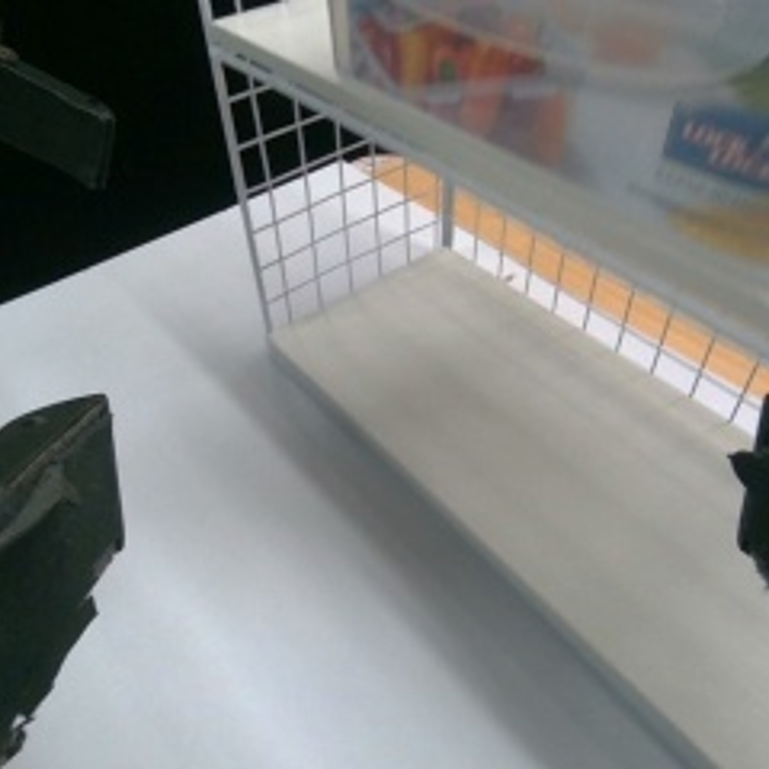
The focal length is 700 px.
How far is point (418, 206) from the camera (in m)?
0.573
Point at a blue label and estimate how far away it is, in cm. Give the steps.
Position in the image: (741, 145)
Opposite edges: (732, 181), (749, 113)
Size in the image = sqrt((749 - 732)**2 + (181 - 113)**2) = 70 px
Physical size ~ 1.4 cm
Distance = focal length * physical size / size in the image = 700 * 1.4 / 70 = 14.0 cm
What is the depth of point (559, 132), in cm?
18.6
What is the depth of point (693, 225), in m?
0.165
